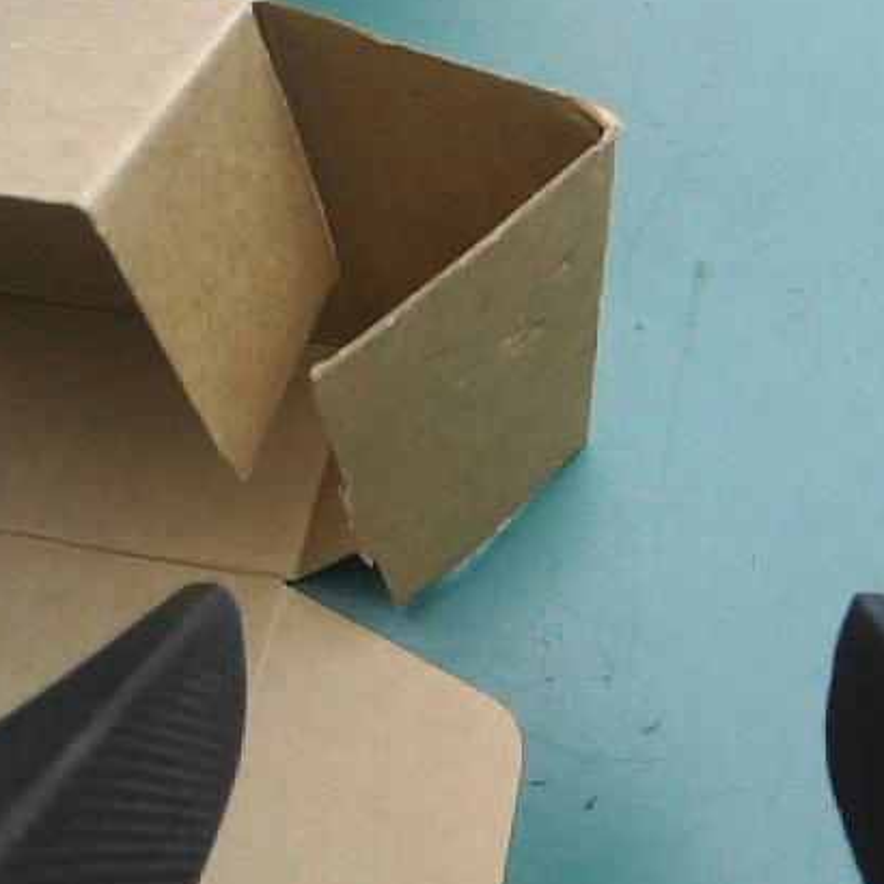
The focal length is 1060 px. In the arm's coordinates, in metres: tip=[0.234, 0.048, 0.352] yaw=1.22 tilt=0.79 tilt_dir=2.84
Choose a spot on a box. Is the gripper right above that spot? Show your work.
Box: pixel (113, 389)
Going straight down, the gripper lands at: (555, 799)
Offset right in the image ≈ -0.176 m
Offset up in the image ≈ 0.149 m
Image right, in the arm's axes = (cos(yaw), sin(yaw)) = (cos(1.22), sin(1.22)) = (0.344, 0.939)
Image up, in the arm's axes = (-sin(yaw), cos(yaw)) = (-0.939, 0.344)
Move = offset right × image right + offset up × image up = -0.176 × (0.344, 0.939) + 0.149 × (-0.939, 0.344) = (-0.200, -0.114) m
Target = tip + move = (0.234, 0.048) + (-0.200, -0.114) = (0.034, -0.066) m
Length of the move = √((-0.200)² + (-0.114)²) = 0.230 m
Lined up (within 0.02 m)? 0.230 ≥ 0.02, so no
